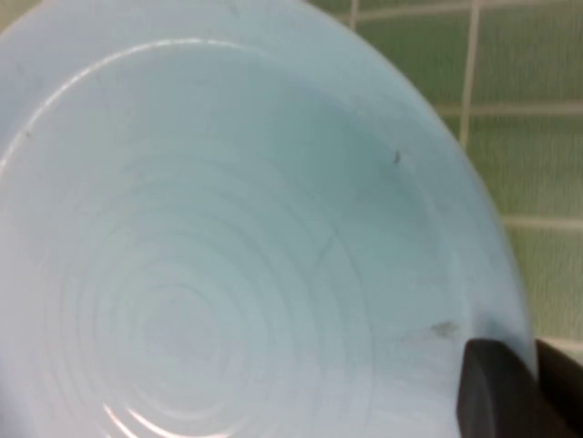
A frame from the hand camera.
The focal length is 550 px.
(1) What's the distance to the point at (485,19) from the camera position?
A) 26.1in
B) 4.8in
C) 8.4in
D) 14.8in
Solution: C
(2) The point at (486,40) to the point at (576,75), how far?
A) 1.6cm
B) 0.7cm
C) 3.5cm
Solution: C
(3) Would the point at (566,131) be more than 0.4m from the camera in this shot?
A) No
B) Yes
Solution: A
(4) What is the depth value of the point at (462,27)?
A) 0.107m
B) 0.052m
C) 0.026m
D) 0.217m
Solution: D
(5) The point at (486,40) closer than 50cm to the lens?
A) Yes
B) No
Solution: A
